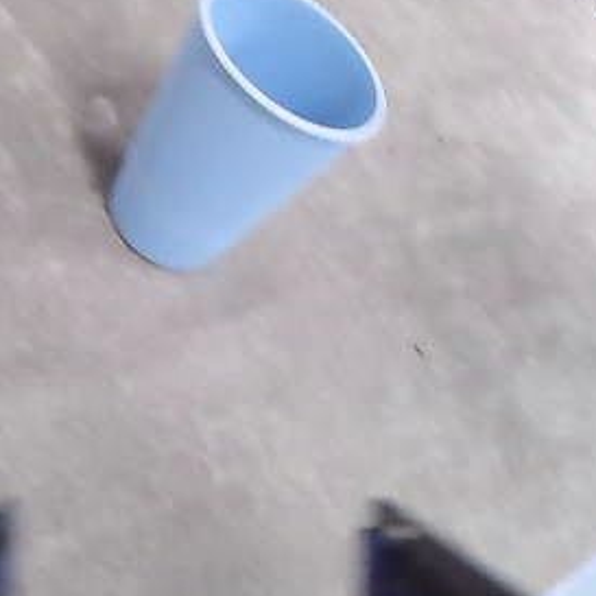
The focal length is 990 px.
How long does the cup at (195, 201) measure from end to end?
118 mm.

